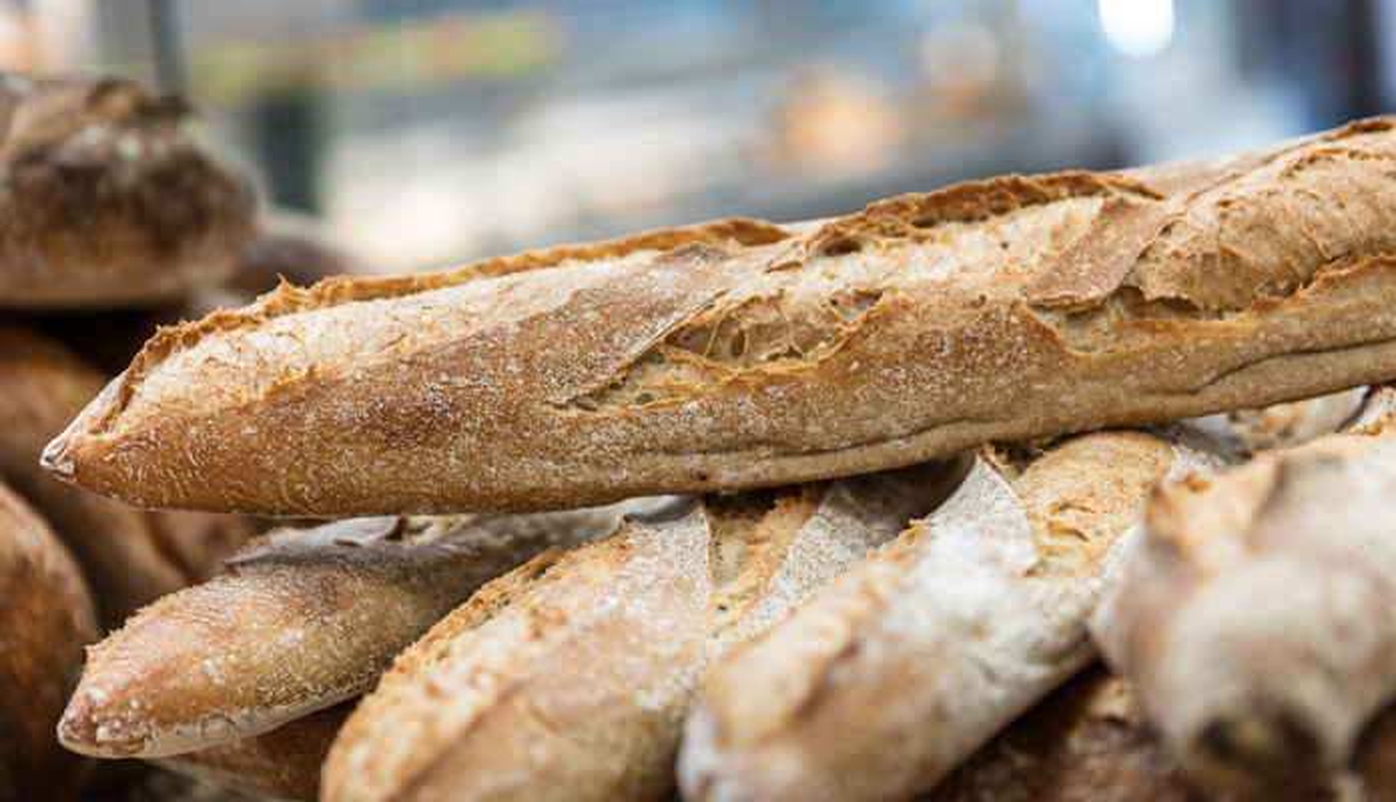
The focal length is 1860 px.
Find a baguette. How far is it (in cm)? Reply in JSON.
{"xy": [291, 626], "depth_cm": 60.9}
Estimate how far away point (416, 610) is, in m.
0.64
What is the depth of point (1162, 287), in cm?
62.7
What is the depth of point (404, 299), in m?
0.65
